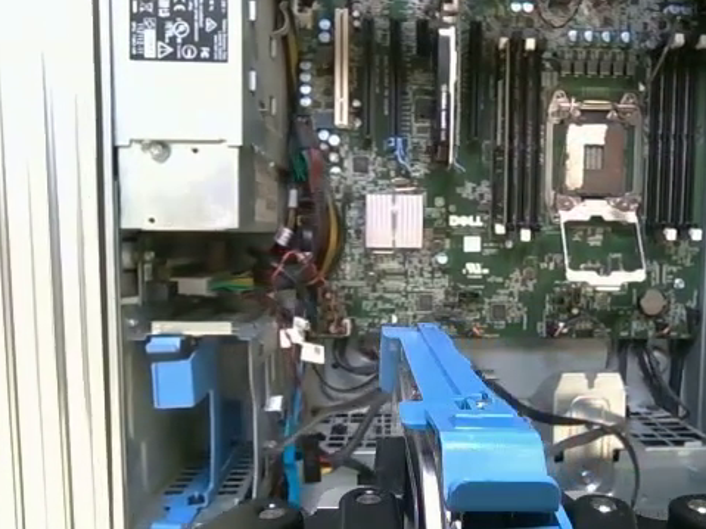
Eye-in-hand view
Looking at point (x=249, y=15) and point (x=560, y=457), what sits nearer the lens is point (x=249, y=15).
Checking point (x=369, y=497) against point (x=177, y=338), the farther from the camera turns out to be point (x=177, y=338).
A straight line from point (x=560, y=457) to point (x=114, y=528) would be 0.274 m long.
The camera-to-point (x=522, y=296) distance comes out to 0.451 m.
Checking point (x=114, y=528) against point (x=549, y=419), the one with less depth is point (x=114, y=528).
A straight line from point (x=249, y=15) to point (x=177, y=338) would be 0.182 m long.
